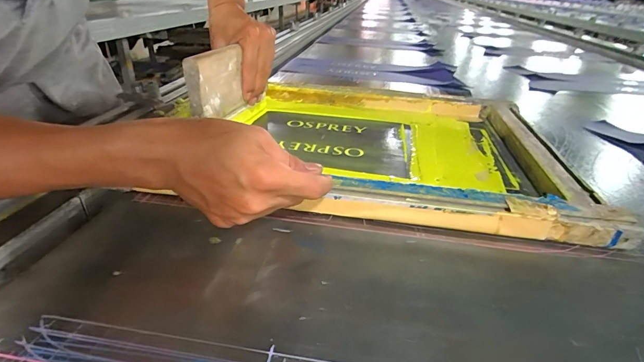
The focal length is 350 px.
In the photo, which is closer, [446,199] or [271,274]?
[271,274]

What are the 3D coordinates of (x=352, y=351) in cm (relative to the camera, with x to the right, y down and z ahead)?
(2.0, 11.1, 22.7)

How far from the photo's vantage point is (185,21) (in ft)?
5.972

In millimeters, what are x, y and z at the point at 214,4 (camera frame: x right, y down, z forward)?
(-151, -247, 504)

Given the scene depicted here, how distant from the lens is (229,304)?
26.6 cm

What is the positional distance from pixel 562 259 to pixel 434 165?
183mm

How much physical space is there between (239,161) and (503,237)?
25.5 cm

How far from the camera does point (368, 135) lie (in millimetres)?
559

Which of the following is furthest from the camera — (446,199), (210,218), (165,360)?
(446,199)

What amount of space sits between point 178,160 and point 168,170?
0.012 metres

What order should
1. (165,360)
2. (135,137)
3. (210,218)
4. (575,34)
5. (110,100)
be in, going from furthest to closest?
(575,34) → (110,100) → (210,218) → (135,137) → (165,360)

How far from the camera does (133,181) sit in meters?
0.287

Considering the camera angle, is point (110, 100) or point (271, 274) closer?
point (271, 274)

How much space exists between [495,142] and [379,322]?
401mm

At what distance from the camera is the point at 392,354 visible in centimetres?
22.6

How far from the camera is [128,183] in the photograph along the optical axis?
288mm

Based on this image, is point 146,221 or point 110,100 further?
point 110,100

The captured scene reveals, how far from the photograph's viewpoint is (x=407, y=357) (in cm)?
22.4

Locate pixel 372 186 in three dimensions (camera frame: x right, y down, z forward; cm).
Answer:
(5.1, 0.5, 35.9)

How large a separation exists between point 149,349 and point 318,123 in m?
0.421

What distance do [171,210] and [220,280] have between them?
4.73 inches

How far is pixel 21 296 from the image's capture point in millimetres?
257

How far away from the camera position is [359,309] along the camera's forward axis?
0.259 metres
